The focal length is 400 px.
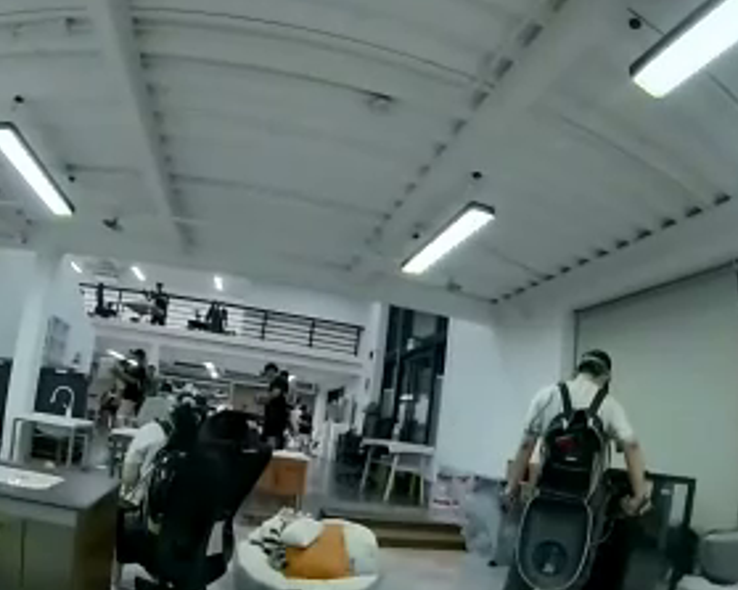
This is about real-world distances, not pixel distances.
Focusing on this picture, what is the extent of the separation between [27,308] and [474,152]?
430.7 centimetres

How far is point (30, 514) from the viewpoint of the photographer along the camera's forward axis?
74.6 centimetres

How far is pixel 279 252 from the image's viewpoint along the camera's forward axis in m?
4.25

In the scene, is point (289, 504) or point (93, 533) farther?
point (289, 504)

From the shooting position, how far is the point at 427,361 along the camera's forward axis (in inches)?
186.67

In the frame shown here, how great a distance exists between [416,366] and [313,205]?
236.4cm

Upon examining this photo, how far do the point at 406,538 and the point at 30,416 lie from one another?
4.03 meters

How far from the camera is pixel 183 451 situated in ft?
4.98

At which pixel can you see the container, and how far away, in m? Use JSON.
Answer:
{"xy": [310, 580], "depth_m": 1.699}

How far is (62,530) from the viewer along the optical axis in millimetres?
1056

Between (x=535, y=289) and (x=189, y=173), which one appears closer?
(x=189, y=173)

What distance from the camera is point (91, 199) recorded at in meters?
3.16

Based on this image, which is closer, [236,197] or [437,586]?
[437,586]

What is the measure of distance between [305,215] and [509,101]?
2.02 metres

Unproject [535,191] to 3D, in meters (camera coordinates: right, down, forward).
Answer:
(1.201, -0.768, 2.908)

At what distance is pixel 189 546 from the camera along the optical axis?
4.171 feet

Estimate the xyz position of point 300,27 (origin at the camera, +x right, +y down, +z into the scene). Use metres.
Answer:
(-0.282, -1.298, 1.810)

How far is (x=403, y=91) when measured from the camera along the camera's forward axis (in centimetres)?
219.0
